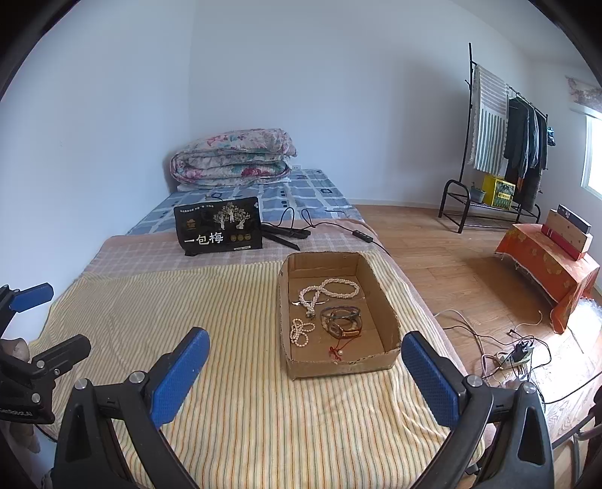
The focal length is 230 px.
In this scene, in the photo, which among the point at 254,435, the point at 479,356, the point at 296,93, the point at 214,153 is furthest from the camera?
the point at 296,93

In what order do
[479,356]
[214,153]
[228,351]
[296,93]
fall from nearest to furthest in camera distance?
[228,351], [479,356], [214,153], [296,93]

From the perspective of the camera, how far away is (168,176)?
1.185 metres

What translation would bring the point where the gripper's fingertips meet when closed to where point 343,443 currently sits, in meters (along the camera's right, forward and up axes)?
(0.052, 0.100, -0.198)

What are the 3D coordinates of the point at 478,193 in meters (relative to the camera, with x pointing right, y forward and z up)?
(1.515, 1.506, 0.591)

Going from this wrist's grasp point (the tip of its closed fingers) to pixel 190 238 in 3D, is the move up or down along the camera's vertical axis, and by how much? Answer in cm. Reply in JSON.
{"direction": "up", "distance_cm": 10.0}

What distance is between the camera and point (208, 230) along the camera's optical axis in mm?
580

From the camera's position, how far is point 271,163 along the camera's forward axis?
1.238 metres

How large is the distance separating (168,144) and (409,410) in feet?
5.270

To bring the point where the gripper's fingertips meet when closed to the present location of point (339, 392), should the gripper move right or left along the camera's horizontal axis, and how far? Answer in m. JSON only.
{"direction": "right", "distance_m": 0.052}

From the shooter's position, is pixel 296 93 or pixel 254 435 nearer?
pixel 254 435

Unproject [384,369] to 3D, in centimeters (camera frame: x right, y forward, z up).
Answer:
(12.7, 31.7, -16.6)

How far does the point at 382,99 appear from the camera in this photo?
1422 millimetres

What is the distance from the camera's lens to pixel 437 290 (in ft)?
3.232

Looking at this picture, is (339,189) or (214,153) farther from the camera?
(339,189)

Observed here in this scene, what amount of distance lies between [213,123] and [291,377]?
1.757 meters

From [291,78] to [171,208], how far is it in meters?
1.246

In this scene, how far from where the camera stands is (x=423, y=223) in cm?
165.7

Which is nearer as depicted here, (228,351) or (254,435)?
(254,435)

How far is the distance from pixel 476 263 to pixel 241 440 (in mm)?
1546

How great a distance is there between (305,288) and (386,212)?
5.151 feet

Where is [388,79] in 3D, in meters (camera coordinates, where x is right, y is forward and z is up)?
(0.685, 1.323, 1.448)

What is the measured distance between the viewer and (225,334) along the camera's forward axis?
1.255 feet

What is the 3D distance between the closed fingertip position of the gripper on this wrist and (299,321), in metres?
0.288

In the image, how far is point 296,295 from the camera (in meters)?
0.463

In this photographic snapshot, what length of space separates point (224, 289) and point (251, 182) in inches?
37.40

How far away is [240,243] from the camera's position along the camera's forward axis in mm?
612
